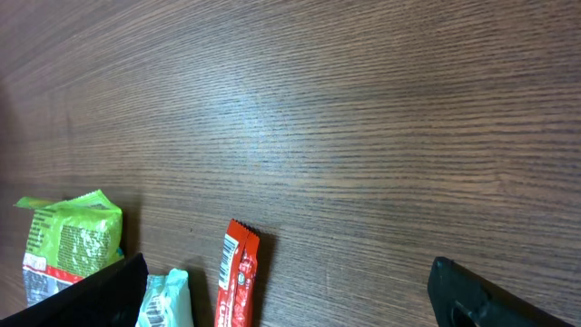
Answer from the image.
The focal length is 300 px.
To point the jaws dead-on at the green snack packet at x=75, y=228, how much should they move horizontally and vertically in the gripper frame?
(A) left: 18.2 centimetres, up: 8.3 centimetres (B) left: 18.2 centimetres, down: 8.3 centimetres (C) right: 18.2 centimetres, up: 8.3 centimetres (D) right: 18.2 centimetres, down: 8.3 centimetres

B

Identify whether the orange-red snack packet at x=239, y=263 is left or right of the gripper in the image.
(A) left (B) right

A

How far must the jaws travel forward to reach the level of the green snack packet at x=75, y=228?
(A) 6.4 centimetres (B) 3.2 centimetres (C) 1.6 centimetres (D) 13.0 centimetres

D

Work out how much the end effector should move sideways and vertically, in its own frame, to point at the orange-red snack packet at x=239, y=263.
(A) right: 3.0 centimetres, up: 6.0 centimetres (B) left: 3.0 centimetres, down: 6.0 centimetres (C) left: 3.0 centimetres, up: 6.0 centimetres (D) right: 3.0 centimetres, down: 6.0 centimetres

B

